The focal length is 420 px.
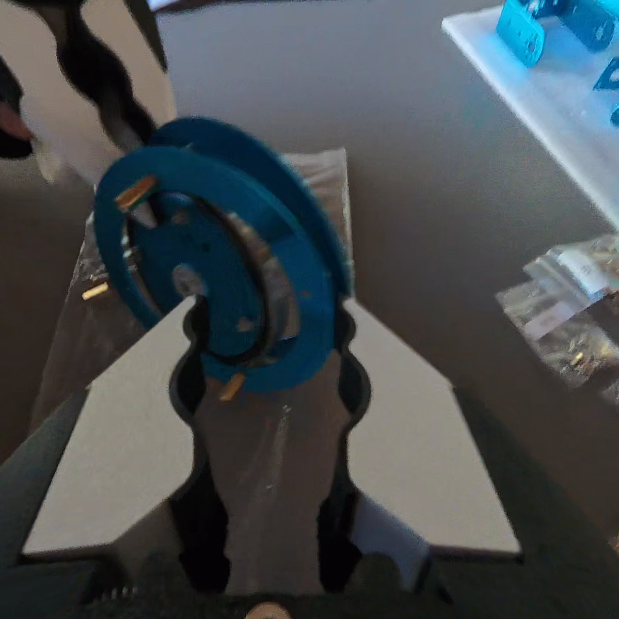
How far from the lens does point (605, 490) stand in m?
0.199

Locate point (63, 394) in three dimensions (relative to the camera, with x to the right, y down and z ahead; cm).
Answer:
(-13.6, 4.8, 21.3)

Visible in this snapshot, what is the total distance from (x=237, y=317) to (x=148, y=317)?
6.1 cm

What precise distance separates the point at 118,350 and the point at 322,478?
0.133 m

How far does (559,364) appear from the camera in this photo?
23.1cm

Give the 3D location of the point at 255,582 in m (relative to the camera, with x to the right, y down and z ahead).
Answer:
(-0.024, 0.121, 0.172)

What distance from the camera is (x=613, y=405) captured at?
22.1cm

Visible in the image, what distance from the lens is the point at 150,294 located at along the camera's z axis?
19.4 centimetres

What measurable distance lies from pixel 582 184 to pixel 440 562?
1.014 ft

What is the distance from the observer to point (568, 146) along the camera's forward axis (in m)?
0.315

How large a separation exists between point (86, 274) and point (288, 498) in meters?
0.185

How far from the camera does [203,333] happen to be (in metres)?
0.127

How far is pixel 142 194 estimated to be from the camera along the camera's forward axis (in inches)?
5.96

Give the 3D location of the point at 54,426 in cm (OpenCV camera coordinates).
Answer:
(-5.2, 2.4, 7.8)

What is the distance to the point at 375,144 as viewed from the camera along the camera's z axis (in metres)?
0.321

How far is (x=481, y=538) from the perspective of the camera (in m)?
0.063

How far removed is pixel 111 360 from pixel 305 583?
0.152 meters
